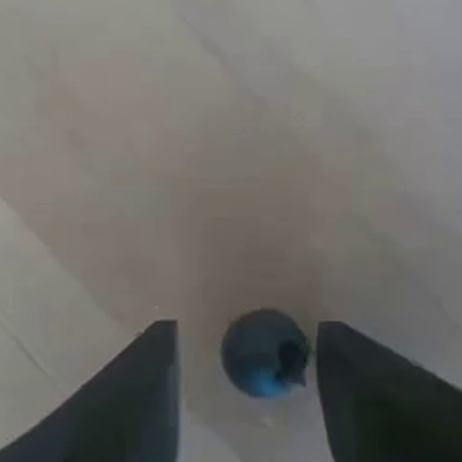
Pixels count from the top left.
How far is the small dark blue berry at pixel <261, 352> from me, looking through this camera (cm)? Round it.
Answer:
11 cm.
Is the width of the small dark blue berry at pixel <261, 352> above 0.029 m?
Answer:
No.
